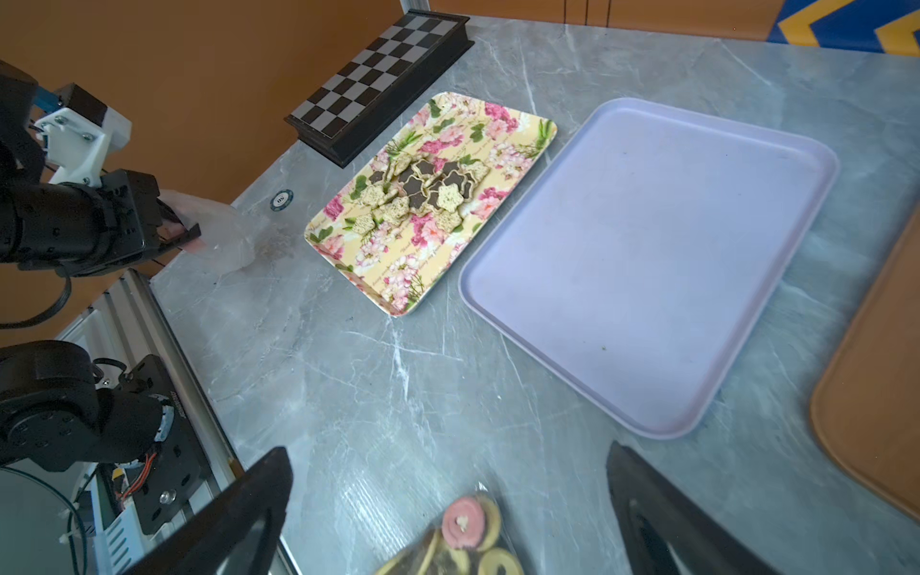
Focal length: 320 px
how far the floral tray at (394, 250) from the crumb-flecked ziploc bag at (465, 544)
Report lengths in m.
=> 0.273
Range to the floral tray? Report lengths in m.
=> 0.386
